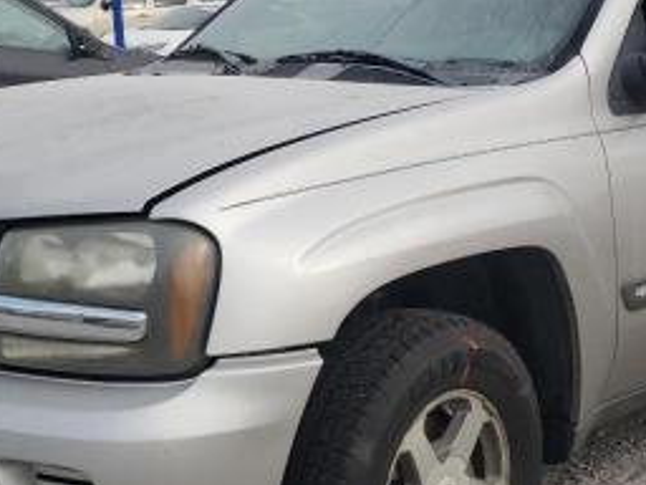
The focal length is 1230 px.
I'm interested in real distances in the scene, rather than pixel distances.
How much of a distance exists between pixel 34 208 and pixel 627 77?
1493mm

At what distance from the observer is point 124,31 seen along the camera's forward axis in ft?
63.2

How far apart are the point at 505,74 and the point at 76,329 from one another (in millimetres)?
1261

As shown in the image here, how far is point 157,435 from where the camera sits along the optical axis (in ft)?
7.16

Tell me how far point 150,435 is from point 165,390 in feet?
0.29

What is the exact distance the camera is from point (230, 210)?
7.49 feet

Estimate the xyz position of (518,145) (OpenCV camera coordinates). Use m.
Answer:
(0.44, -0.22, 2.77)

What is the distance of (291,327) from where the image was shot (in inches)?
90.0

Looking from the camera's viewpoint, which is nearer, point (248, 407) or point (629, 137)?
point (248, 407)

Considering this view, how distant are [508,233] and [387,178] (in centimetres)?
34

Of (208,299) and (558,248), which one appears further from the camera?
(558,248)

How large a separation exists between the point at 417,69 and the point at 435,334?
0.83 meters

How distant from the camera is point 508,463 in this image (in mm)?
2741

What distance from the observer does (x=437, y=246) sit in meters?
2.53

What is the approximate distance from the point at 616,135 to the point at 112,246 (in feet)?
4.38

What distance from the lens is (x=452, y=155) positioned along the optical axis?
264 cm

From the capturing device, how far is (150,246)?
2.26 metres

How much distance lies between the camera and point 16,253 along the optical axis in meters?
2.35

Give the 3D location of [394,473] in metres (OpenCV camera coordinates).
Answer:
(0.15, 0.48, 2.56)

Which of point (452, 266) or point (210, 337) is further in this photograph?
point (452, 266)

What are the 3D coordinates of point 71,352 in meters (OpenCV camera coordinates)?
(-0.46, 0.20, 2.30)
